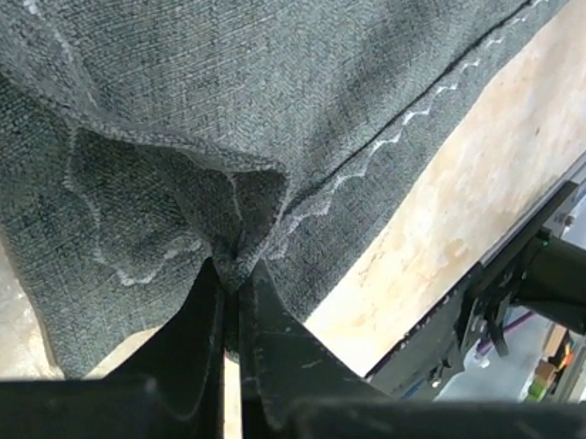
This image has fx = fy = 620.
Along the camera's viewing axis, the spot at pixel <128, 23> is 12.5 cm out.
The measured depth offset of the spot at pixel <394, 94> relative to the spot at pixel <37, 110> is 10.0 cm.
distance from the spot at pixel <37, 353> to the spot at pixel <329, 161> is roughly 10.8 cm
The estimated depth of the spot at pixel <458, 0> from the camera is 22.1 cm.
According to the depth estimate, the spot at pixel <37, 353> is 14.7 cm from the camera.
